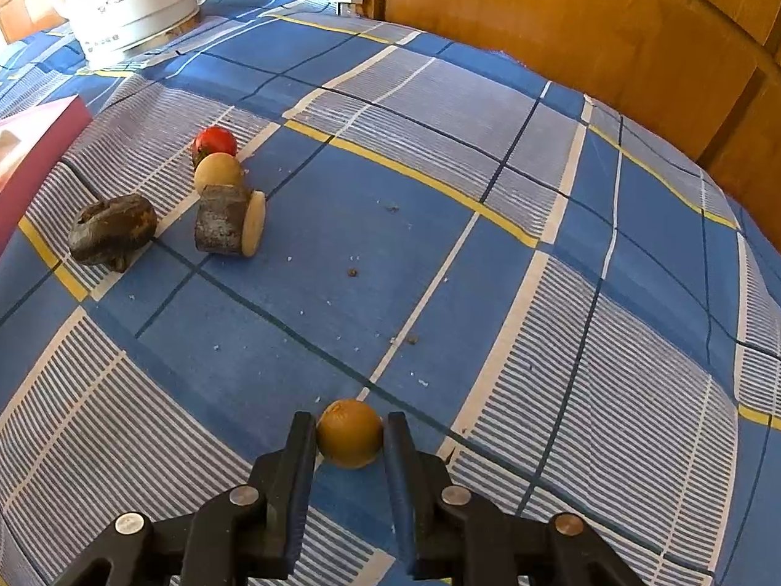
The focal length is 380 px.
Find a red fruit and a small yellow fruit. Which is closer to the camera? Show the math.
Red fruit: pixel (214, 140), depth ≈ 17.6 cm
Small yellow fruit: pixel (351, 429), depth ≈ 11.7 cm
Compare the depths: 11.7 < 17.6
Closer to the camera: small yellow fruit
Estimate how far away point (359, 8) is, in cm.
31.1
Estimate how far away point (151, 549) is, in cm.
6.0
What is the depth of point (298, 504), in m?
0.08
